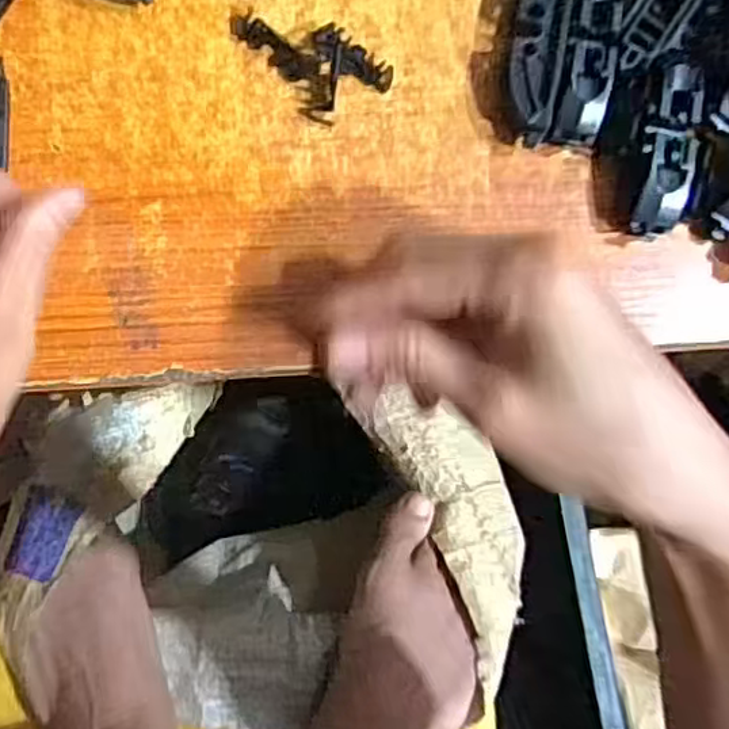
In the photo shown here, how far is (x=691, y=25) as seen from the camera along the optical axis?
327 millimetres

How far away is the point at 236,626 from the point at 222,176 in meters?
0.307

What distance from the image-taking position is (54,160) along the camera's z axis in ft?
0.912

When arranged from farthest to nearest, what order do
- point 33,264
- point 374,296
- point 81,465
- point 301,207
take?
point 81,465
point 301,207
point 374,296
point 33,264

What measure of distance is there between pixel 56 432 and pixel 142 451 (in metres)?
0.060

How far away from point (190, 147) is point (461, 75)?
0.112 meters

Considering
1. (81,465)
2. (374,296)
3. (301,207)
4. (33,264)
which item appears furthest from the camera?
(81,465)

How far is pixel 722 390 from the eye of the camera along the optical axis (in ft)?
3.050

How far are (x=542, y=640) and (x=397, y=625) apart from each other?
0.293 meters

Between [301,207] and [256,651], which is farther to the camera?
[256,651]

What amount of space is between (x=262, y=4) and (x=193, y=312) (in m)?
0.127

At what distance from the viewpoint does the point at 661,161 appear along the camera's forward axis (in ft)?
1.030

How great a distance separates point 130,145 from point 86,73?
0.035 m

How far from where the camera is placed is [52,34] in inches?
10.97

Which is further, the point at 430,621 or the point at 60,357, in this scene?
the point at 430,621

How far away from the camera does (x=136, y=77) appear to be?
28.6 centimetres

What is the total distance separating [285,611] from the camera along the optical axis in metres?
0.505

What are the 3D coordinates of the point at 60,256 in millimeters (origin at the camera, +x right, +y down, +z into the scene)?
(-115, -40, 277)

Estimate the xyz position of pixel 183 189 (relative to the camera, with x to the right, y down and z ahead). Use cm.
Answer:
(-7.1, -6.8, 29.0)

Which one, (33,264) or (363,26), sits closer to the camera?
(33,264)

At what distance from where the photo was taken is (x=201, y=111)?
0.292 meters

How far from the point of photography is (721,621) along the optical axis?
279mm

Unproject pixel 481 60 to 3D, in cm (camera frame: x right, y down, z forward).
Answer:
(4.4, -12.2, 31.8)
